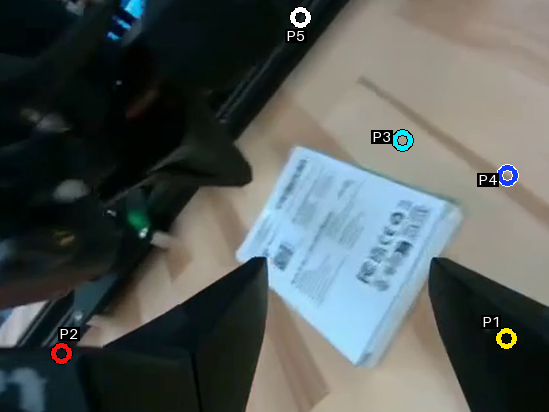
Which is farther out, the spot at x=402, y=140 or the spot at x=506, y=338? the spot at x=402, y=140
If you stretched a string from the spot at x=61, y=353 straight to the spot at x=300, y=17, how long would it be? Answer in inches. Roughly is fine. ~14 inches
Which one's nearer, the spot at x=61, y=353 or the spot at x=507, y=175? the spot at x=61, y=353
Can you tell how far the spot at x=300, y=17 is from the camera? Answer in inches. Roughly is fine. ~14 inches
